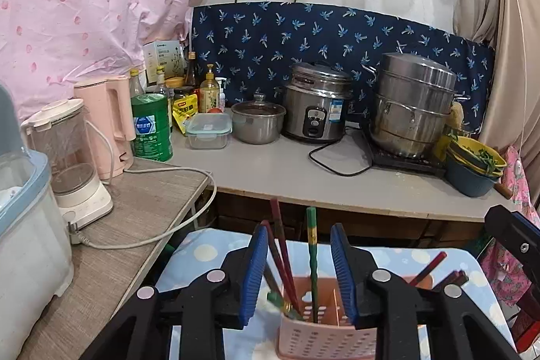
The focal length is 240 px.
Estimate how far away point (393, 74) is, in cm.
66.8
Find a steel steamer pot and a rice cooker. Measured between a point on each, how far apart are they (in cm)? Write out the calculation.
Steel steamer pot: at (414, 97), depth ~ 64.7 cm
Rice cooker: at (318, 93), depth ~ 76.4 cm
Difference across the image ~ 28.6 cm
Depth difference = 76.4 - 64.7 = 11.7 cm
Total distance = sqrt(difference across the image**2 + depth difference**2) = sqrt(28.6**2 + 11.7**2) = 30.9 cm
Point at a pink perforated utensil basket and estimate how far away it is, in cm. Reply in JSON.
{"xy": [331, 341], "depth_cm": 22.0}
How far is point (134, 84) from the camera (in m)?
0.694
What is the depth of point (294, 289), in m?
0.247
